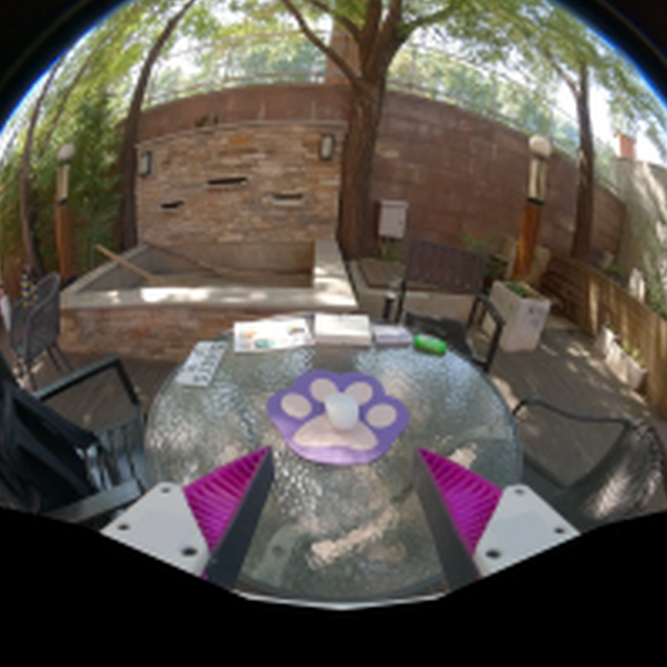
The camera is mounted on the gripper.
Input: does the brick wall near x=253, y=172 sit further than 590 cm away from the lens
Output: No
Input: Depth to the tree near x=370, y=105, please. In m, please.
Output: The tree near x=370, y=105 is at a depth of 2.351 m.
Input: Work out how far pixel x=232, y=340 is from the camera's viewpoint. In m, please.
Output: Pixel x=232, y=340 is at a depth of 0.762 m.
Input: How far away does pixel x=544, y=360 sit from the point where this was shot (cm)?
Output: Pixel x=544, y=360 sits 216.9 cm from the camera.
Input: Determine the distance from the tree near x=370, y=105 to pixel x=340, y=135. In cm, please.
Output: The distance of the tree near x=370, y=105 from pixel x=340, y=135 is about 50.7 cm.
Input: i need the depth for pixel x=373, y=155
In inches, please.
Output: Measured from the camera, pixel x=373, y=155 is 109.5 in away.
